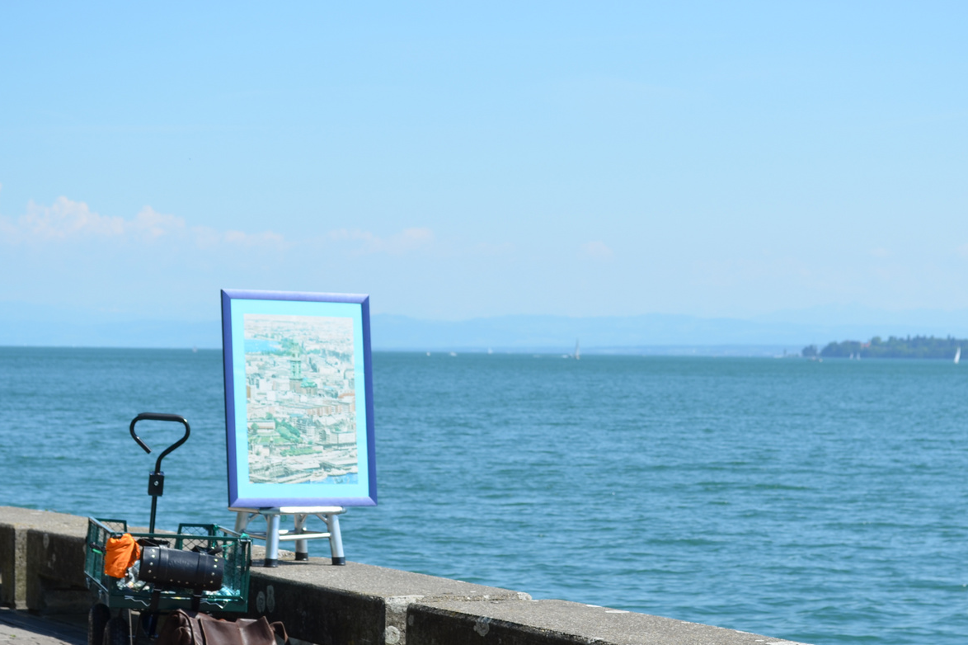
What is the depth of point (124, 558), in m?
8.852
